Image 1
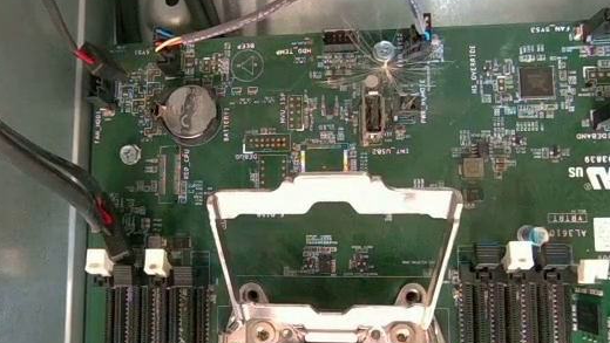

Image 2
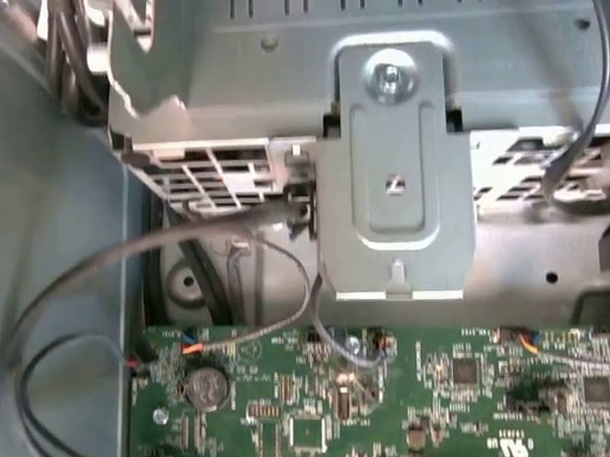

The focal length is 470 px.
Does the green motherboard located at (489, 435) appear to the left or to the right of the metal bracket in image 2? right
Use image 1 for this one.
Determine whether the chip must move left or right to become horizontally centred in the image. left
